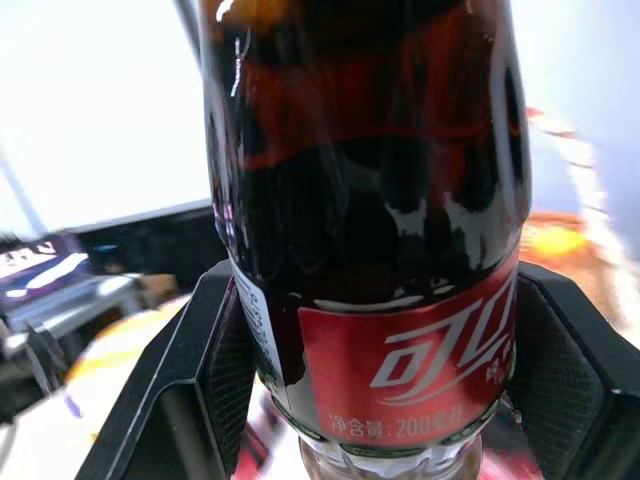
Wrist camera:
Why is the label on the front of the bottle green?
It's actually red.
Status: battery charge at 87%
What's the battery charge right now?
The battery charge is at 87%.
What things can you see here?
I can see a glass bottle of dark liquid, two black gripper fingers, a red and white cord, and a blurry background.
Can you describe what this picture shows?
A glass bottle of dark liquid with a red label is held between two black gripper fingers, with a bright, blurry room behind it.
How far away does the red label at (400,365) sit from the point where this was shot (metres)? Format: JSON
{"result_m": 0.057}
